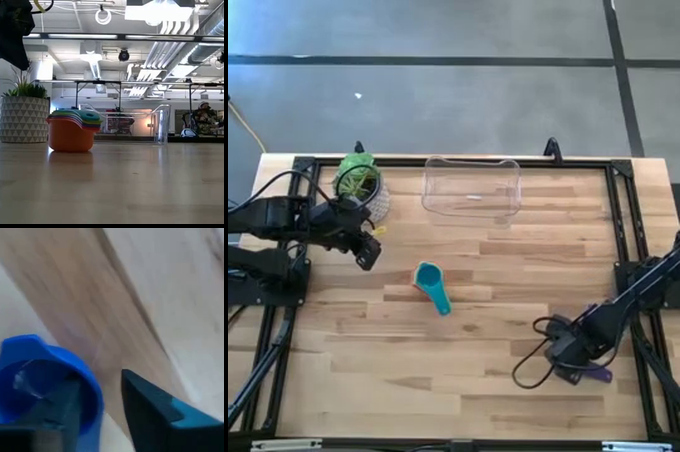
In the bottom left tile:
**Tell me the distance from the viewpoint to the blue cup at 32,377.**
That's 10.4 centimetres.

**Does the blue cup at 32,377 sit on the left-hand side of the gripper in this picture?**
Yes

